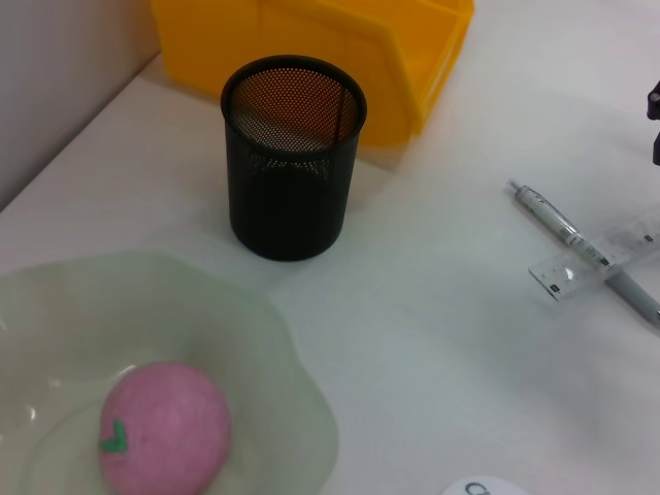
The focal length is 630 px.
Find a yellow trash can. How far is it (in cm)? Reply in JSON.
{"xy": [309, 40], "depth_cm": 41.3}
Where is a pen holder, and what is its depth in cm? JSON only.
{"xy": [294, 156], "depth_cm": 33.4}
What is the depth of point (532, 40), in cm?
58.1
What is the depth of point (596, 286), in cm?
42.8
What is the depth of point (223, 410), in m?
0.31
